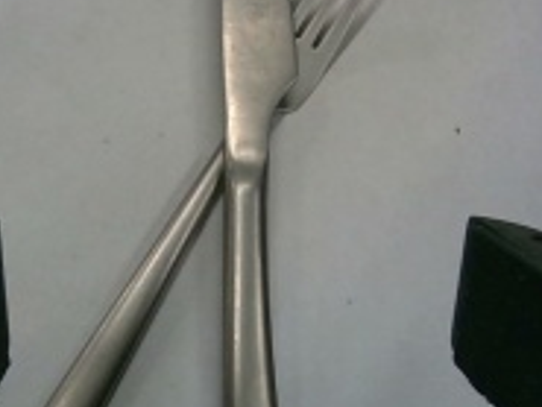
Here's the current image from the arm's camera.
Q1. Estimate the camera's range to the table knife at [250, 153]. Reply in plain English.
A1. From the lens, the table knife at [250, 153] is about 0.174 meters away.

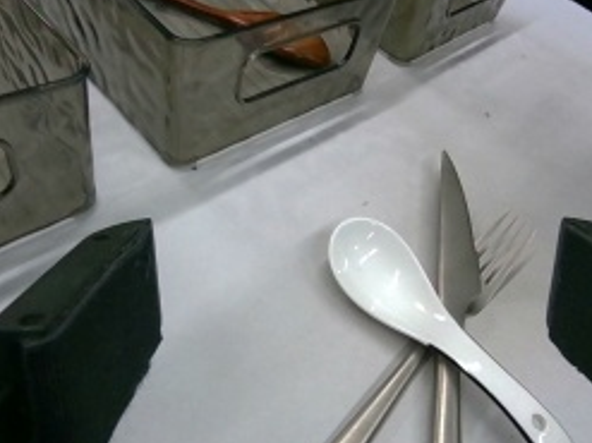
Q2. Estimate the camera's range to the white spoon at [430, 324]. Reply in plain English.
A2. From the lens, the white spoon at [430, 324] is about 0.225 meters away.

